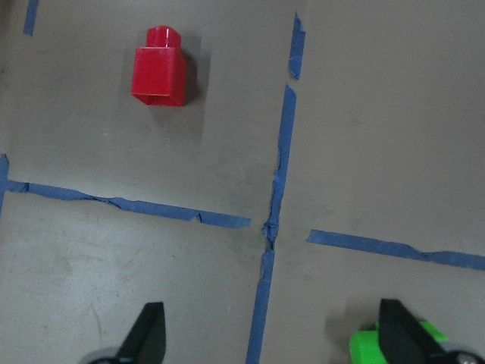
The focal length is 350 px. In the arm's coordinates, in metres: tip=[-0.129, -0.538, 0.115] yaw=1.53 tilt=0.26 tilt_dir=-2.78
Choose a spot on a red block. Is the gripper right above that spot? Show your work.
Red block: at (161, 66)
Where the gripper would land: (276, 276)
Error right in the image: about -0.078 m
Error up in the image: about 0.157 m
Image right, in the arm's axes = (cos(yaw), sin(yaw)) = (cos(1.53), sin(1.53)) = (0.041, 0.999)
Image up, in the arm's axes = (-sin(yaw), cos(yaw)) = (-0.999, 0.041)
Move = error right * image right + error up * image up = -0.078 * (0.041, 0.999) + 0.157 * (-0.999, 0.041) = (-0.160, -0.071) m
New position = tip + move = (-0.129, -0.538) + (-0.160, -0.071) = (-0.289, -0.609) m
Length of the move = sqrt((-0.160)^2 + (-0.071)^2) = 0.175 m
Lined up (within 0.02 m)? 0.175 >= 0.02, so no
